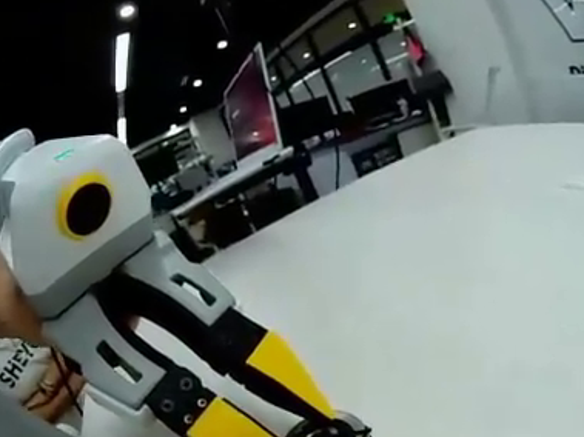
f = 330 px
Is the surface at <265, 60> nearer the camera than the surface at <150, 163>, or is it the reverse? surface at <265, 60>
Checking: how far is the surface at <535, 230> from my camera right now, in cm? 23.7
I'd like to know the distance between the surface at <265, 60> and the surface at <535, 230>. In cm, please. 55.9
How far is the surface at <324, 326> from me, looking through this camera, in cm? 23.2
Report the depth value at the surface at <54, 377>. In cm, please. 63.9
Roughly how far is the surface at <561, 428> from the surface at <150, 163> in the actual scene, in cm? 379.3
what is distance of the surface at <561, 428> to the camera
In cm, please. 8.0
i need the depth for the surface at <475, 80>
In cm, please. 190.5
